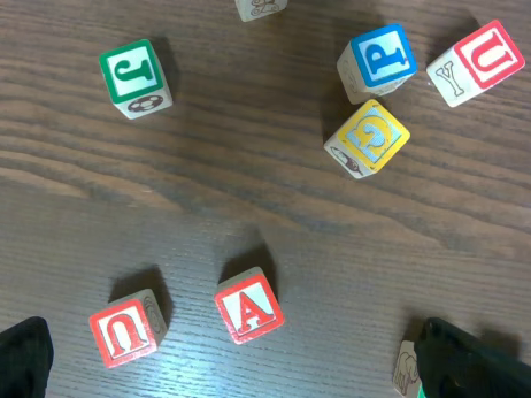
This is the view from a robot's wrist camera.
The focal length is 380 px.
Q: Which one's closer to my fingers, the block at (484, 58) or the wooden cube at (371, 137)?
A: wooden cube
